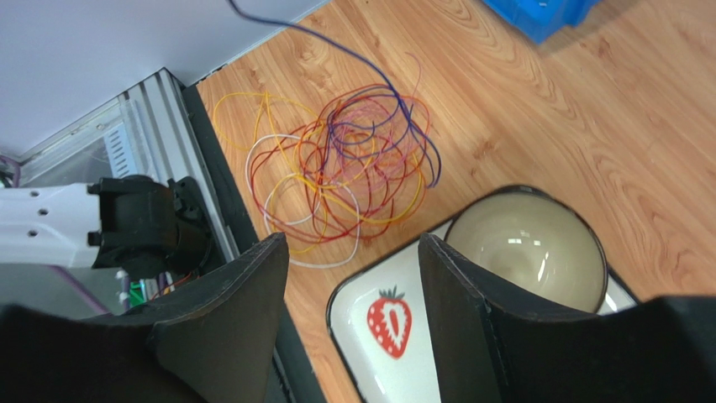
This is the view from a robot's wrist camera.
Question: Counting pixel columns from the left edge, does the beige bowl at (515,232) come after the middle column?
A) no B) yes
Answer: B)

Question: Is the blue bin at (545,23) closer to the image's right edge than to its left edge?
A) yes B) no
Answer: A)

